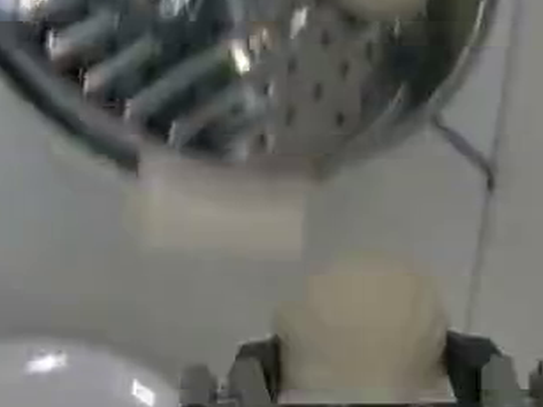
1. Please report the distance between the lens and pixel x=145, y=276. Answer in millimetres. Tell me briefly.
Maybe 459mm.
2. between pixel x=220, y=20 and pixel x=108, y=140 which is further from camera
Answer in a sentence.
Pixel x=220, y=20 is farther.
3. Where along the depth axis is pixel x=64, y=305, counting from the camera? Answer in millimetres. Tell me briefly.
Approximately 440mm.
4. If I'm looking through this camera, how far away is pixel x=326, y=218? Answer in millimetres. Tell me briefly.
Roughly 508mm.
